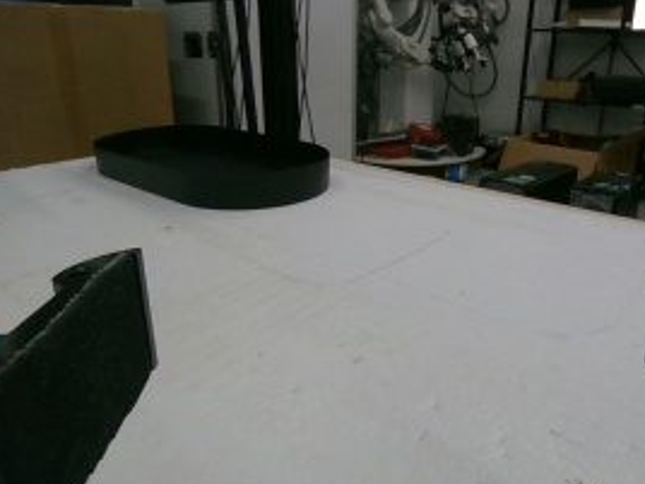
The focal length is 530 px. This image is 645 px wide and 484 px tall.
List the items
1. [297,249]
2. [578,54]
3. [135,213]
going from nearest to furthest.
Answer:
[297,249]
[135,213]
[578,54]

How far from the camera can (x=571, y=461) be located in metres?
0.173

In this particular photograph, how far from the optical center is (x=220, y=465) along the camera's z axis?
0.178 meters

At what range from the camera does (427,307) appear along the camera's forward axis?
276 mm

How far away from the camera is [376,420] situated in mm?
196

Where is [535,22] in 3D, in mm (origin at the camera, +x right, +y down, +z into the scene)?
(1135, -1167, 2741)

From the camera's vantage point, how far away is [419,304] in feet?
0.912

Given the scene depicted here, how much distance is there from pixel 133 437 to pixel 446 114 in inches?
126.15

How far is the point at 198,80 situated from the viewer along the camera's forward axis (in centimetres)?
156.2

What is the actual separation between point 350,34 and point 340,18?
6.7cm

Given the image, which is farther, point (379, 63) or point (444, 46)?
point (444, 46)

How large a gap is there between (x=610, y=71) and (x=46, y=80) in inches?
101.90

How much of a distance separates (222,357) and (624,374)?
0.574 feet

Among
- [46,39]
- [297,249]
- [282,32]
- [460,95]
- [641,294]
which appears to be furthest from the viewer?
[460,95]

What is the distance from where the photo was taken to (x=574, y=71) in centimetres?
272.1

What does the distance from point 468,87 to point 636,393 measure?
10.078ft

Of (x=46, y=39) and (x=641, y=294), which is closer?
(x=641, y=294)

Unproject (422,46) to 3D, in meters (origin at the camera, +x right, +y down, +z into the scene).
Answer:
(0.488, -0.949, 2.535)

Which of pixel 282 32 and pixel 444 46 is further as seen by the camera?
pixel 444 46

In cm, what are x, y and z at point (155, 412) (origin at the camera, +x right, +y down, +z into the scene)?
(-6.4, 6.6, 20.4)

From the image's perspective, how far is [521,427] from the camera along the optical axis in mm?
190

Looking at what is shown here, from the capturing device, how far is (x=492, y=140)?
271.7 centimetres

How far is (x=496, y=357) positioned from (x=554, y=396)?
3.1 centimetres
